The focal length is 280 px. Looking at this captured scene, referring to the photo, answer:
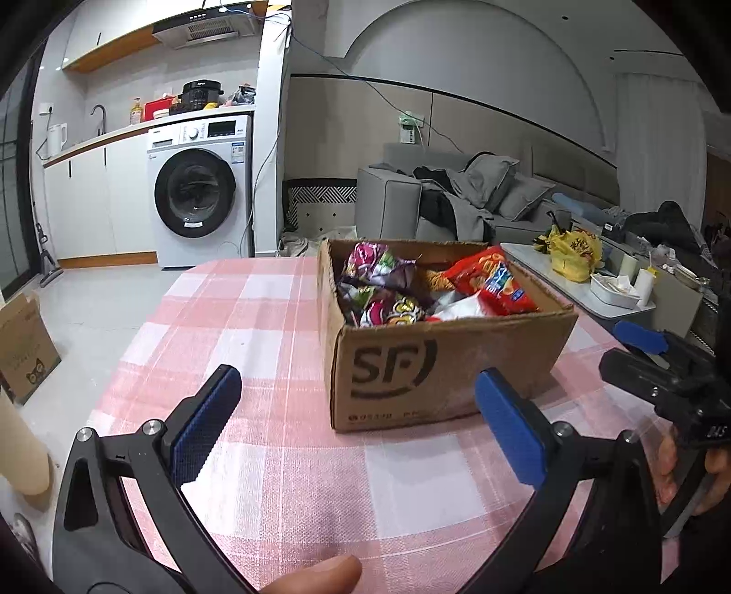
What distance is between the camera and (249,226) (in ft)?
5.793

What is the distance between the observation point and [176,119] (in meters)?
1.340

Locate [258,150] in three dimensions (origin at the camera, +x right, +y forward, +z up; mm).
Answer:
(-634, 1560, 889)

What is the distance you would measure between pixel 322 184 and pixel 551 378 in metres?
2.339

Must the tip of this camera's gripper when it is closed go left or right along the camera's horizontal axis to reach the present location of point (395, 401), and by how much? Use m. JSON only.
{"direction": "right", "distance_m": 0.034}

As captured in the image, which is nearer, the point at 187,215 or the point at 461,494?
the point at 461,494

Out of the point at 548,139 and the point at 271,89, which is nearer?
the point at 271,89

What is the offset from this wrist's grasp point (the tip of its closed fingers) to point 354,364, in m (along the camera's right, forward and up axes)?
(-0.002, 0.080, -0.022)

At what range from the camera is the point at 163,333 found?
0.344 m

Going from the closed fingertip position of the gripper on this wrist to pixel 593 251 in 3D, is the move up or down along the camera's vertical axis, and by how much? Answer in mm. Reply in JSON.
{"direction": "up", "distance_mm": 237}

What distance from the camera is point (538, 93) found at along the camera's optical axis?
79.54 inches

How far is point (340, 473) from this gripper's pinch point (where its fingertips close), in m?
0.145

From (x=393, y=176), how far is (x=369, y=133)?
0.673 m

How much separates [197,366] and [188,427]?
11.01 inches

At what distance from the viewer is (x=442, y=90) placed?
1.981 m

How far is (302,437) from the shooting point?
9.37 inches

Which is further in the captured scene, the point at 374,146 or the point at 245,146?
the point at 374,146

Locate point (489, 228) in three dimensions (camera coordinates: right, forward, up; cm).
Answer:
(94.5, 185.4, 44.6)

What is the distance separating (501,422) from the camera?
3.45 inches

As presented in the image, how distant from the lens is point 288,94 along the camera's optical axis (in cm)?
181.9

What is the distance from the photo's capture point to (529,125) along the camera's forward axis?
2.207 m

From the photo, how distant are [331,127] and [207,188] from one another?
1.120 metres

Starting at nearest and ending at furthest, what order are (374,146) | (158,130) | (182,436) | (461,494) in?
(182,436), (461,494), (158,130), (374,146)

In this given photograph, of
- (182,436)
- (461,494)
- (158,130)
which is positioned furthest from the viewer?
(158,130)

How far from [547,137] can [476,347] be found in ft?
11.054

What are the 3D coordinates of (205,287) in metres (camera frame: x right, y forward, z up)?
(-0.291, 0.484, 0.005)

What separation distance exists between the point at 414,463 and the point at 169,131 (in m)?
2.141
